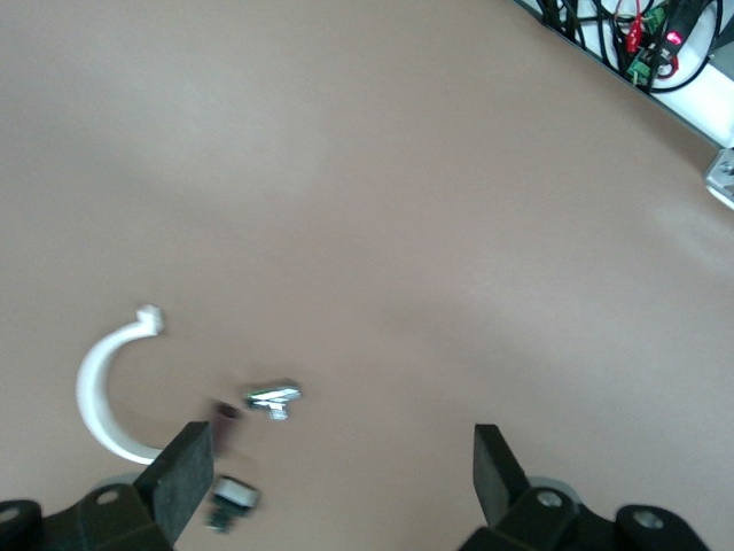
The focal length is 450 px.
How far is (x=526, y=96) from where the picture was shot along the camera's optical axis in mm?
487

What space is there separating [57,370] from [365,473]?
0.378 meters

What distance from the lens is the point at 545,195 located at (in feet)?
1.647

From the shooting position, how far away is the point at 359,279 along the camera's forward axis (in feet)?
1.661

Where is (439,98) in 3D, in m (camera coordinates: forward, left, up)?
(0.484, -0.076, 0.199)

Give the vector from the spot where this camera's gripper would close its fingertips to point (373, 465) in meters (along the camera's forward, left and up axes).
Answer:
(0.372, -0.014, -0.161)

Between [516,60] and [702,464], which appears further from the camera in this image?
[702,464]

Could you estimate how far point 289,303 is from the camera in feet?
1.663

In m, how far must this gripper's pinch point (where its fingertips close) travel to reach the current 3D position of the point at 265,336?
0.364

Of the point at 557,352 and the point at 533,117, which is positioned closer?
the point at 533,117

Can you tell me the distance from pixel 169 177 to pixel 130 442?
0.310m

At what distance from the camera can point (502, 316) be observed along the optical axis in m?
0.518

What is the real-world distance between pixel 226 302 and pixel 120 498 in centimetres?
41.2

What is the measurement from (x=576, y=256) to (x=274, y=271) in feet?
1.138

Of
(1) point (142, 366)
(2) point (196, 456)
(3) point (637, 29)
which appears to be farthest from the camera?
(1) point (142, 366)

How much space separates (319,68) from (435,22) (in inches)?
5.26

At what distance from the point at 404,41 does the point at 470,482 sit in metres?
0.517

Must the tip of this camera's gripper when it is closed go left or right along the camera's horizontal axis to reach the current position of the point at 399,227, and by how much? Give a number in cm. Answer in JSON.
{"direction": "right", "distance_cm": 4.3}

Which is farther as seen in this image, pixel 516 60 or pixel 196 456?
pixel 516 60

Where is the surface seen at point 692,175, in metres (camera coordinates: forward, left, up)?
(0.505, -0.369, 0.121)

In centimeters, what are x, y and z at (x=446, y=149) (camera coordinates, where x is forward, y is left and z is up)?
(49.1, -8.4, 14.4)

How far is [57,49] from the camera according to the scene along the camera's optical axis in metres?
0.463

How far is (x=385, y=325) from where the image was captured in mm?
514

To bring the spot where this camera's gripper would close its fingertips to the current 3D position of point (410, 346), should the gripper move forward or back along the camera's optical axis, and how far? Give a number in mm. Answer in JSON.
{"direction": "forward", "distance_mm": 354}

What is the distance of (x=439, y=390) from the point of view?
1.729 ft

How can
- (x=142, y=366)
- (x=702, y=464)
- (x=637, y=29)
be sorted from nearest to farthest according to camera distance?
1. (x=637, y=29)
2. (x=142, y=366)
3. (x=702, y=464)

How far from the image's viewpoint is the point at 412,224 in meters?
0.500
